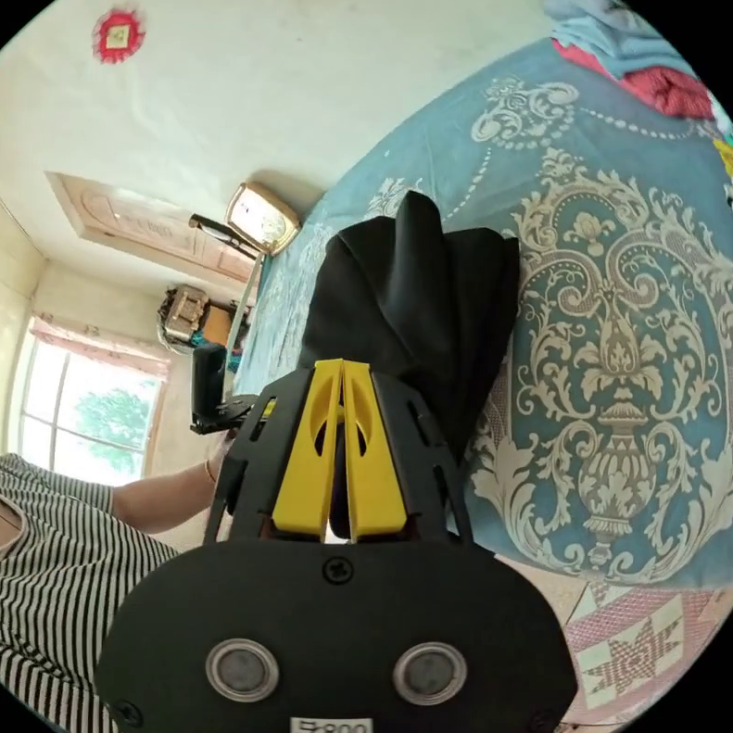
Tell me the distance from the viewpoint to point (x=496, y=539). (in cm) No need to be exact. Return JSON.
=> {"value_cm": 20}
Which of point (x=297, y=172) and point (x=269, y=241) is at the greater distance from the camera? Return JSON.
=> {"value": "point (x=269, y=241)"}
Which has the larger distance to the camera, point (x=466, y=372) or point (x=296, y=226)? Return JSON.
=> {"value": "point (x=296, y=226)"}
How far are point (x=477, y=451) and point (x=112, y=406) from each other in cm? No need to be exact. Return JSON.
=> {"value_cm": 379}
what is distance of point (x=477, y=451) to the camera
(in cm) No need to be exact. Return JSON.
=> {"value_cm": 24}
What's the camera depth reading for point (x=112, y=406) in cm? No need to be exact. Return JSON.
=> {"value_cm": 218}
